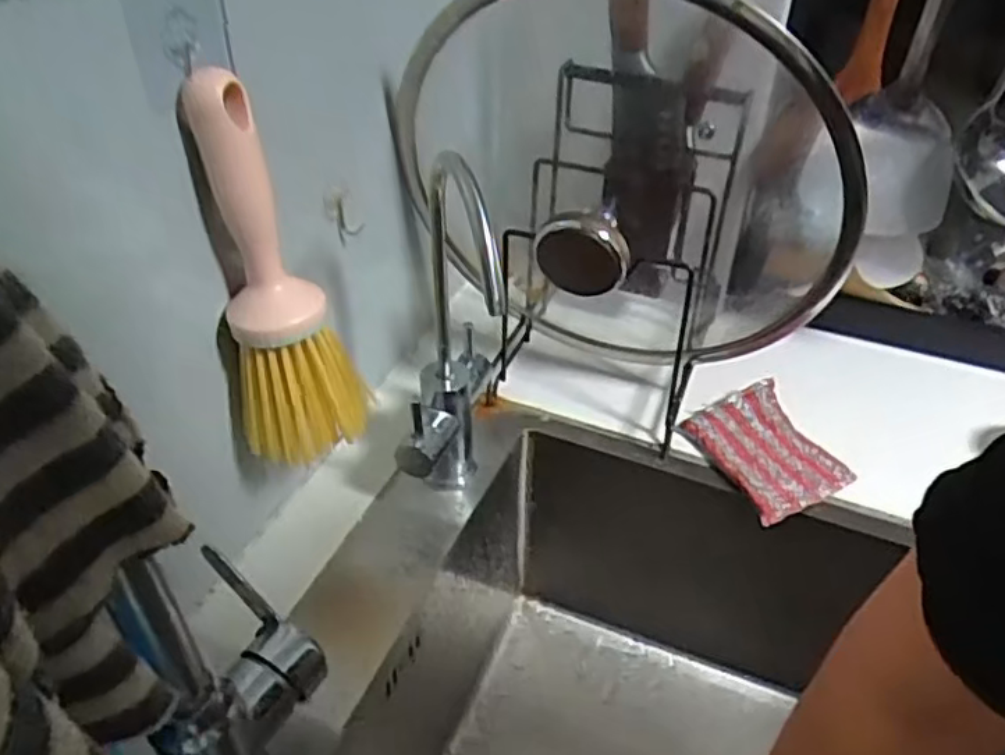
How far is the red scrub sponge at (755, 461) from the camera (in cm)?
60.5
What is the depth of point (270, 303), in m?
0.41
